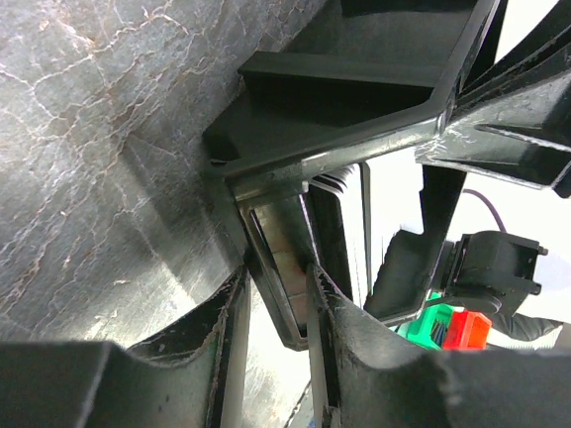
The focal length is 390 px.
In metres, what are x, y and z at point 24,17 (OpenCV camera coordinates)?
(-0.056, -0.042, 0.083)

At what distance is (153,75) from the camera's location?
0.116m

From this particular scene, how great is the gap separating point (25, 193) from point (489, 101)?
0.185 meters

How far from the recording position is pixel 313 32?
0.171 metres

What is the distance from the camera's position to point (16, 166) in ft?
0.290

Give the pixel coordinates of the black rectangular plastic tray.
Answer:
(357, 113)

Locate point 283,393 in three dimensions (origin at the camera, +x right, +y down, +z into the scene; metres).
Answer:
(-0.001, 0.131, 0.279)

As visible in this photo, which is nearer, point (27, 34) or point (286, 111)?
point (27, 34)

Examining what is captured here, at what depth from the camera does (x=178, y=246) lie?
0.143 meters

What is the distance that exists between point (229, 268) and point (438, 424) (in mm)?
149

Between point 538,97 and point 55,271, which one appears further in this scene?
point 538,97

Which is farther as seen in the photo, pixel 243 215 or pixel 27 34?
pixel 243 215

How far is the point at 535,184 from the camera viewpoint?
0.201m

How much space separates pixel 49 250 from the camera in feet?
0.327

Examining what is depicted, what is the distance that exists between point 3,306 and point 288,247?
8.1 cm

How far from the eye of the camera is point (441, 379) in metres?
0.032

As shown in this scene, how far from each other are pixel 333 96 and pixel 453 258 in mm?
387

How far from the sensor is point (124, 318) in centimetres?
12.8
